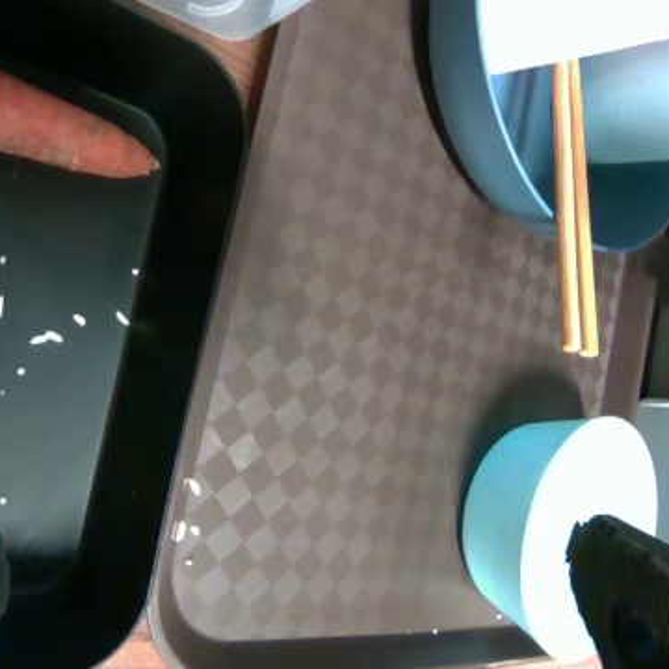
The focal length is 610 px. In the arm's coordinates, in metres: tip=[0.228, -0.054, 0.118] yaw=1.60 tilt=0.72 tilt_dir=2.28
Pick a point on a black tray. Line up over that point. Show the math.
Black tray: at (64, 445)
Where the gripper would land: (68, 429)
Offset right in the image ≈ -0.002 m
Offset up in the image ≈ -0.005 m
Image right, in the arm's axes = (cos(yaw), sin(yaw)) = (cos(1.60), sin(1.60)) = (-0.029, 1.000)
Image up, in the arm's axes = (-sin(yaw), cos(yaw)) = (-1.000, -0.029)
Move = offset right · image right + offset up · image up = -0.002 · (-0.029, 1.000) + (-0.005) · (-1.000, -0.029) = (0.005, -0.002) m
Target = tip + move = (0.228, -0.054) + (0.005, -0.002) = (0.233, -0.056) m
Length of the move = √(0.005² + (-0.002)²) = 0.005 m
Lined up already (within 0.02 m)? 0.005 < 0.02, so yes
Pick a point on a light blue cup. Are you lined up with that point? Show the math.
Light blue cup: at (564, 472)
Where the gripper would land: (68, 429)
Offset right in the image ≈ 0.207 m
Offset up in the image ≈ -0.032 m
Image right, in the arm's axes = (cos(yaw), sin(yaw)) = (cos(1.60), sin(1.60)) = (-0.029, 1.000)
Image up, in the arm's axes = (-sin(yaw), cos(yaw)) = (-1.000, -0.029)
Move = offset right · image right + offset up · image up = 0.207 · (-0.029, 1.000) + (-0.032) · (-1.000, -0.029) = (0.026, 0.208) m
Target = tip + move = (0.228, -0.054) + (0.026, 0.208) = (0.254, 0.154) m
Length of the move = √(0.026² + 0.208²) = 0.210 m
Lined up (within 0.02 m)? 0.210 ≥ 0.02, so no
